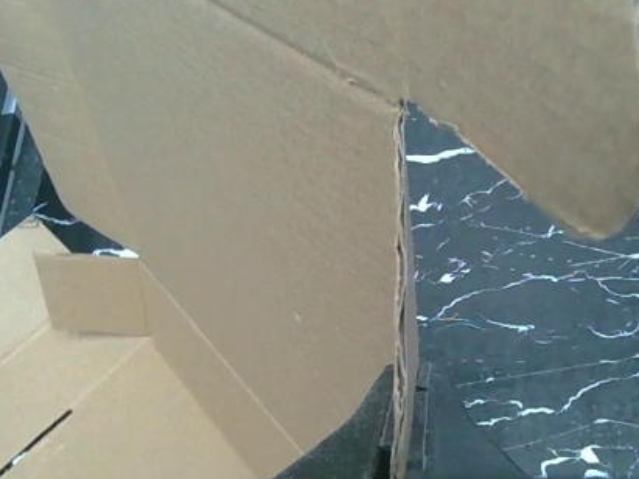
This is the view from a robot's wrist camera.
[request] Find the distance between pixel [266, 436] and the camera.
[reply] It's 308 mm away.
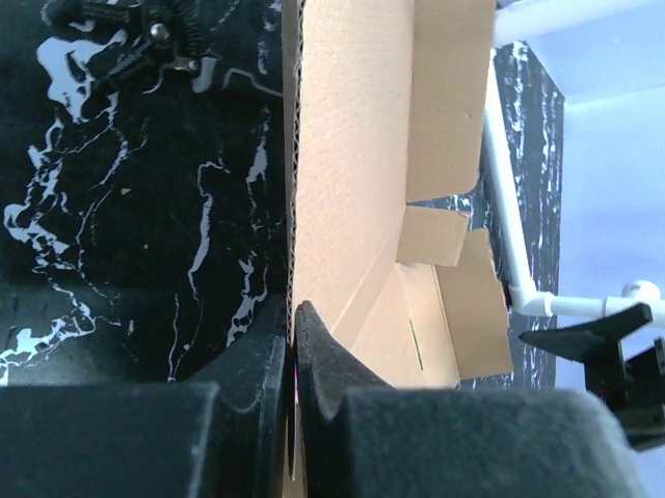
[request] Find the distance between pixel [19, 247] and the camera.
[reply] It's 192 mm away.
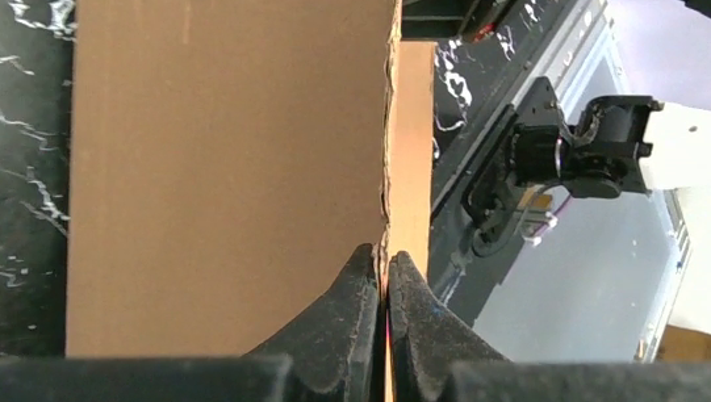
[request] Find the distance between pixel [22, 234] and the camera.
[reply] It's 301 mm away.
